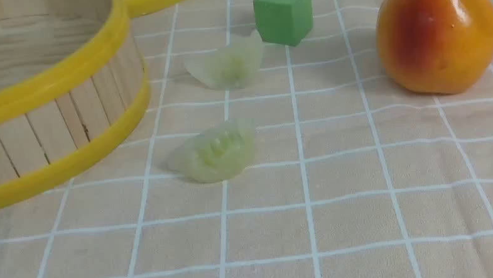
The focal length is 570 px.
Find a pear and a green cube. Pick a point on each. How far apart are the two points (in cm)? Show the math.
Pear: pixel (436, 34), depth ≈ 35.8 cm
Green cube: pixel (283, 12), depth ≈ 44.9 cm
Gap across the image ≈ 10.8 cm
Depth gap = 44.9 - 35.8 = 9.1 cm
Distance = √(gap across the image² + depth gap²) = √(10.8² + 9.1²) = 14.1 cm
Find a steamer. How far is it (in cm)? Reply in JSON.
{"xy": [9, 134], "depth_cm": 32.8}
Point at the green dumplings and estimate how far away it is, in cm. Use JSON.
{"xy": [213, 153], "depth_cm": 34.5}
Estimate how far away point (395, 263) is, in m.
0.291
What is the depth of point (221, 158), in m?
0.345
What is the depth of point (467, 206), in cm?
31.6
